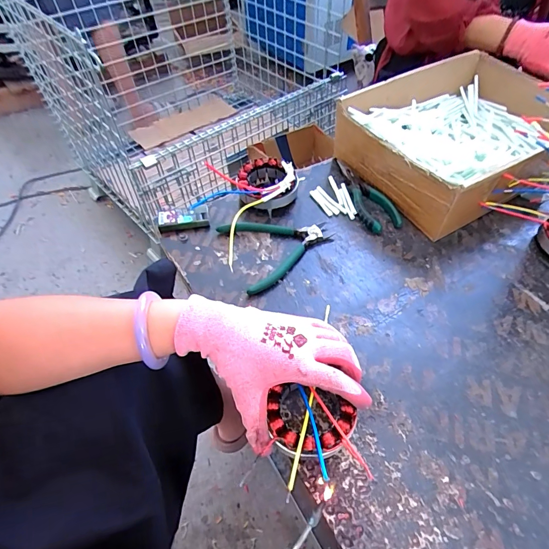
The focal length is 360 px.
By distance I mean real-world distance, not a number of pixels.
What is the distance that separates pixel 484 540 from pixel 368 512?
0.321 feet

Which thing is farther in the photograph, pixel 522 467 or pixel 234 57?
pixel 234 57

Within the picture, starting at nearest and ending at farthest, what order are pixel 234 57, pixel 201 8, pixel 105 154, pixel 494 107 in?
pixel 494 107 < pixel 105 154 < pixel 201 8 < pixel 234 57

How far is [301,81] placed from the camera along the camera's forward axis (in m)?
1.499

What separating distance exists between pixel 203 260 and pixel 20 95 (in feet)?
6.603

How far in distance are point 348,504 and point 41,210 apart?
1.581 m

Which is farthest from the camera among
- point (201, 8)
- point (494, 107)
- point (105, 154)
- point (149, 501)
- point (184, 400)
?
point (201, 8)

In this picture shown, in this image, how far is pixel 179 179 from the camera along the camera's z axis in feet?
3.490

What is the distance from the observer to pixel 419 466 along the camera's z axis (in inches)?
12.09

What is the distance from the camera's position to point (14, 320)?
0.311 m

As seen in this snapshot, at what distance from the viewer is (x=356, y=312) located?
420 millimetres

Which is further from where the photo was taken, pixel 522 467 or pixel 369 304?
pixel 369 304

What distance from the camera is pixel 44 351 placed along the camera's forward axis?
310 mm

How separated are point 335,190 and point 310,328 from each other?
11.26 inches

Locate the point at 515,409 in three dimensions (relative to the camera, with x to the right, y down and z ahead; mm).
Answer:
(246, 138, 338)

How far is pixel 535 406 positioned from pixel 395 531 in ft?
0.642

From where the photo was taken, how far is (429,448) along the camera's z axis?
1.040 ft

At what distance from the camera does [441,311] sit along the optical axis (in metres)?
0.416

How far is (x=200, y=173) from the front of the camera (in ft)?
3.608

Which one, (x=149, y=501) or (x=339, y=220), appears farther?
(x=339, y=220)

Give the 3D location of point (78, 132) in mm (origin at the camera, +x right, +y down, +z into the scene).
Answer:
(-636, -456, 1316)

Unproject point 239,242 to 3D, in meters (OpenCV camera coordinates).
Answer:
(-0.044, -0.039, 0.497)

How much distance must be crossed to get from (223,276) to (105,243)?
3.435ft
